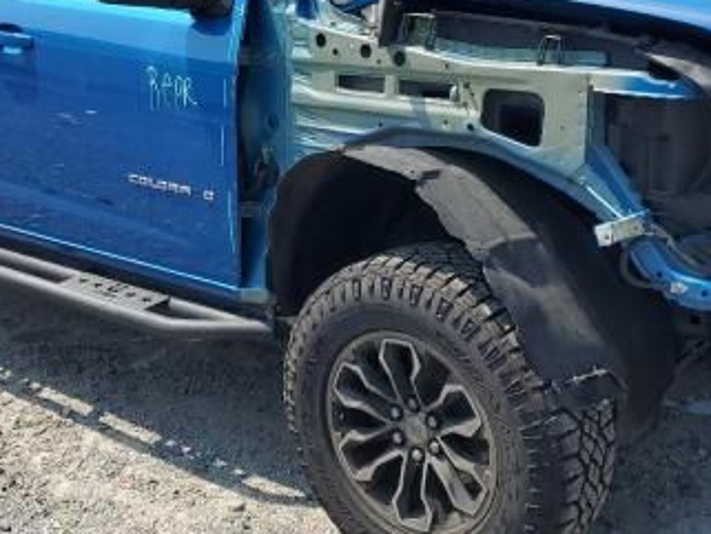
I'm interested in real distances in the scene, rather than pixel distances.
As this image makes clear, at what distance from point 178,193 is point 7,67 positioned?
84 centimetres

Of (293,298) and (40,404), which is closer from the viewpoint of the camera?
(293,298)

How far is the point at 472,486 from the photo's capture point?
2898mm

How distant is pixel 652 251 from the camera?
2.59 meters

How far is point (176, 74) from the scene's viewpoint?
3261 mm

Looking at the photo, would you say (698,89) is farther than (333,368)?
No

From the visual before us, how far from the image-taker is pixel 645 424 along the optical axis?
300 cm

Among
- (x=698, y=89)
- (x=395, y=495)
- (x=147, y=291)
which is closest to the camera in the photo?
(x=698, y=89)

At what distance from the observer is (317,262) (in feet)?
10.8

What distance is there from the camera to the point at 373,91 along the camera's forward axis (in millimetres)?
2966

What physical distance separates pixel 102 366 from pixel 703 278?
2.59 meters

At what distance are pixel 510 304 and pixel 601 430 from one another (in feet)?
1.26

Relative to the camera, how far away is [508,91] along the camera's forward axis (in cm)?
272

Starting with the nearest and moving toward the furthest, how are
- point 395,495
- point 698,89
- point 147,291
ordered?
1. point 698,89
2. point 395,495
3. point 147,291

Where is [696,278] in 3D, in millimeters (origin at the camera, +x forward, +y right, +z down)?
(2542, 752, 23)

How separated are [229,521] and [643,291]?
138cm

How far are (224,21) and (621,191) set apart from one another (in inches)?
48.5

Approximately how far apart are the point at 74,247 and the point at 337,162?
1238 mm

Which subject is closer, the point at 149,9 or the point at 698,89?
the point at 698,89

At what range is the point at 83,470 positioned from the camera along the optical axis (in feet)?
12.1

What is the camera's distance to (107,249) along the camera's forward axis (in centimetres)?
373

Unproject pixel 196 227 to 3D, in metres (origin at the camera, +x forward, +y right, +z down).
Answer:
(3.41, -0.48, -0.12)

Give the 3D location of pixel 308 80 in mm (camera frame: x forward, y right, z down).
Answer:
(3080, -127, -507)
